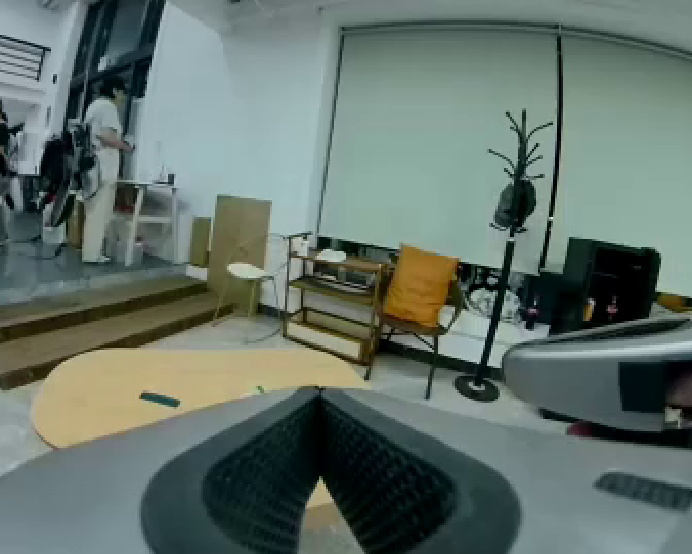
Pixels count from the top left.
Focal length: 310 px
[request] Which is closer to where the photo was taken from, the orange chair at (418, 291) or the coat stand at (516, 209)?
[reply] The coat stand.
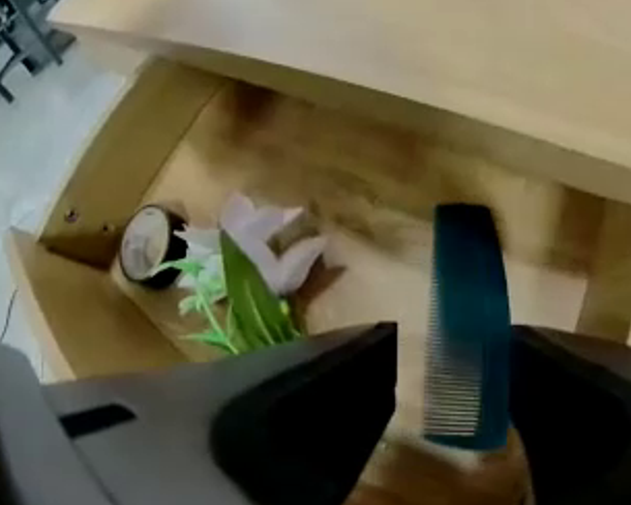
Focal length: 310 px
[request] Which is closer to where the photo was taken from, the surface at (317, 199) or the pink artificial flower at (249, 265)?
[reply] The pink artificial flower at (249, 265).
